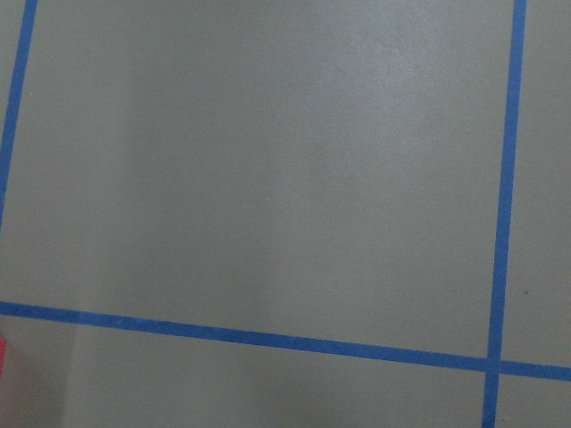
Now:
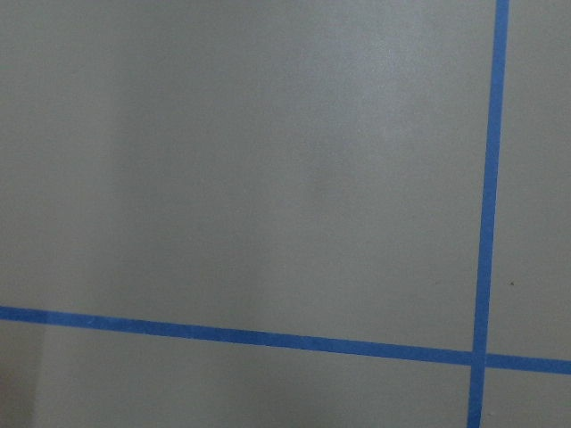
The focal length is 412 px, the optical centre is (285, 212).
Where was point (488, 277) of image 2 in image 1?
[503, 286]
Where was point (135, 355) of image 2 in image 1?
[160, 355]
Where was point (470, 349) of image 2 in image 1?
[485, 356]
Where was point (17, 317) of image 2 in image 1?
[50, 317]
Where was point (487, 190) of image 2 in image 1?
[503, 201]
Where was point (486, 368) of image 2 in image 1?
[500, 375]
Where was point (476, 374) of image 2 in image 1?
[491, 380]
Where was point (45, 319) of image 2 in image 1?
[76, 319]
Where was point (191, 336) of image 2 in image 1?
[214, 338]
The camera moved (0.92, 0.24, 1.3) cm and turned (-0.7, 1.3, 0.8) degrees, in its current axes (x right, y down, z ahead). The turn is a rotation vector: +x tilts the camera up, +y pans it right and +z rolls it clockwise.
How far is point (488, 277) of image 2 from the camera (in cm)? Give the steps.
Match in image 1: (503, 286)
Lens distortion: small
With the camera's turn undone = (503, 286) rotated by (0.7, -1.3, -0.8) degrees = (492, 277)
Shift in x = 492 − 488 = 4 px, too small to triangulate
Depth ≈ 30.6 cm
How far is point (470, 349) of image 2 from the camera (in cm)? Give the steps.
Match in image 1: (485, 356)
Lens distortion: small
With the camera's turn undone = (485, 356) rotated by (0.7, -1.3, -0.8) degrees = (475, 346)
Shift in x = 475 − 470 = 5 px, too small to triangulate
Depth ≈ 30.2 cm
